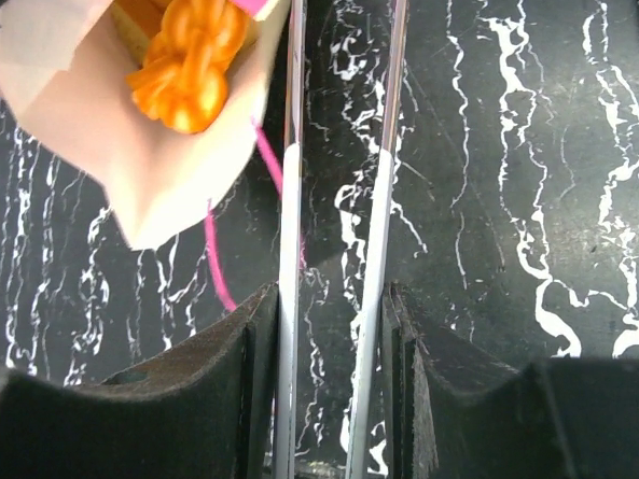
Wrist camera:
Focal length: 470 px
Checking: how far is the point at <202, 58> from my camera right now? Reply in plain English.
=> The camera is 328 mm from the point at <202, 58>.
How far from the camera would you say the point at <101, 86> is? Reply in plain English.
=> About 334 mm from the camera.
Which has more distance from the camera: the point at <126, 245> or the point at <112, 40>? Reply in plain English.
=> It would be the point at <126, 245>.
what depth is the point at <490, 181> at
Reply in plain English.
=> It's about 316 mm away.
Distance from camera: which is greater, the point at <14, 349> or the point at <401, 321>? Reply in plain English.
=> The point at <14, 349> is further away.
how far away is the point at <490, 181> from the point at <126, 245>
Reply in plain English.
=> Straight line: 378 mm.
